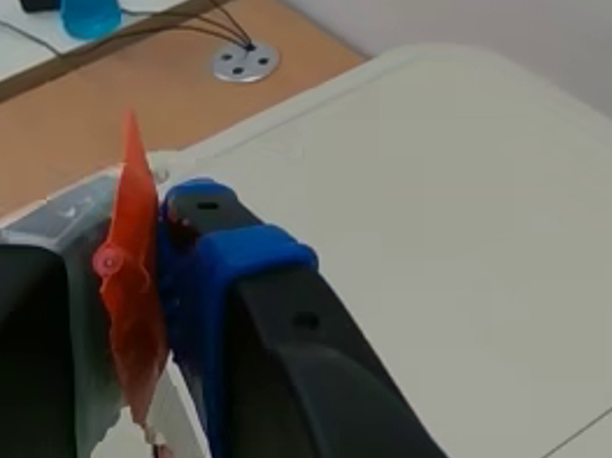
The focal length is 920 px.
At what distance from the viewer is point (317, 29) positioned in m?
1.01

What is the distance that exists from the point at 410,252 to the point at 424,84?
138 mm

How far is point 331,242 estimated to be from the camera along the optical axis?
1.598 feet

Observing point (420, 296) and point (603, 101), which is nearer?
point (420, 296)

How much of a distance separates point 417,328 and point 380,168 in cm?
11.4

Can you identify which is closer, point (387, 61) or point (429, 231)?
point (429, 231)

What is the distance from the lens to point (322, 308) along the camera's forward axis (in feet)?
0.31

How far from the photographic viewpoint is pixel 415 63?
23.10 inches

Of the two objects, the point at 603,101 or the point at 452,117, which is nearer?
the point at 452,117

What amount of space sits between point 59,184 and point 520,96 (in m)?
0.47

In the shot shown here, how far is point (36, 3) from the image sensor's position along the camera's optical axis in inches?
41.84

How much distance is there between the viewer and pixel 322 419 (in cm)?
7.6

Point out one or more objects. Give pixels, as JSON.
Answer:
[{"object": "orange handle", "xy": [133, 273]}]

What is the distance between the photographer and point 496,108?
553 mm

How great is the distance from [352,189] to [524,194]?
93 mm

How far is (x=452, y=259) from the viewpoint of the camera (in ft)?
1.56

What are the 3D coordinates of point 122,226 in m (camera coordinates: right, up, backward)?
(-0.023, 0.000, -0.112)

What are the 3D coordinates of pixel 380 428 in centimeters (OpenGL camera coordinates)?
(0.6, -1.6, -7.4)
